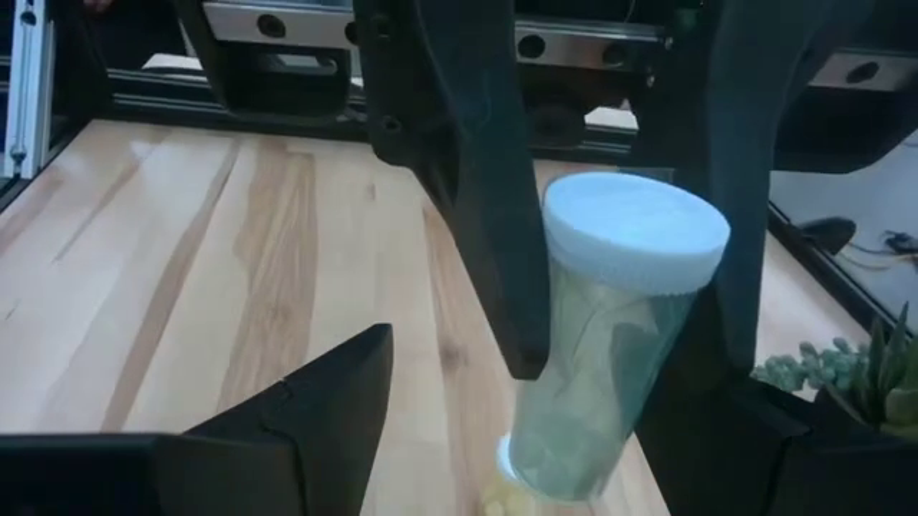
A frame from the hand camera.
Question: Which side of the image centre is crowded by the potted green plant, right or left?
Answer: Right

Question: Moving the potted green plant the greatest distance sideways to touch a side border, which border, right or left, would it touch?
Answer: Left

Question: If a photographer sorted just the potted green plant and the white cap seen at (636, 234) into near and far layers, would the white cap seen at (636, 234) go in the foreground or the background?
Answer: The foreground

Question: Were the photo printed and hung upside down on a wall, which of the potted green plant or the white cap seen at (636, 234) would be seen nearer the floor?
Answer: The white cap

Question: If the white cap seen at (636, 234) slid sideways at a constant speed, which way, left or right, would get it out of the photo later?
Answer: Left

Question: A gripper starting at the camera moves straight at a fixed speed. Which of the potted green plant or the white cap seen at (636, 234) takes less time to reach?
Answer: The white cap

